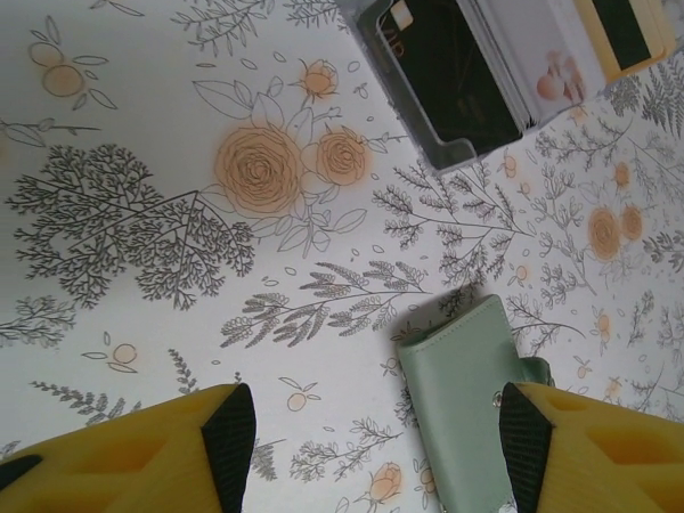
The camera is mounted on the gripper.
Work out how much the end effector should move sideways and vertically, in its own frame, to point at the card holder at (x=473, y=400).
0.053 m right, 0.104 m down.
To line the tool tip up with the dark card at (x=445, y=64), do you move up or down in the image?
Up.
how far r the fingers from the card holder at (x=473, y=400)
0.155 m.
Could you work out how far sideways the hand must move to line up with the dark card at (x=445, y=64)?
0.034 m right.
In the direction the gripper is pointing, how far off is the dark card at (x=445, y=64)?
0.156 m.
